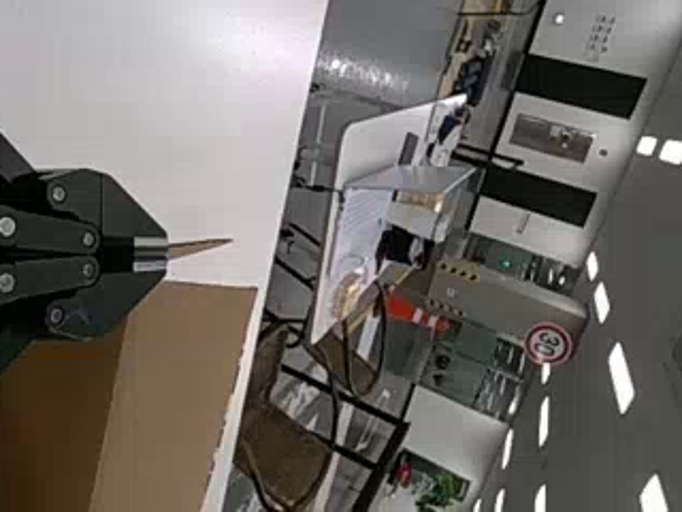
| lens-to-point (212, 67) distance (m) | 0.42 |
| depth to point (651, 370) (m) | 4.35 |
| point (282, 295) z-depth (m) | 2.98 |
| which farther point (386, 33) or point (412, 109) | point (386, 33) |
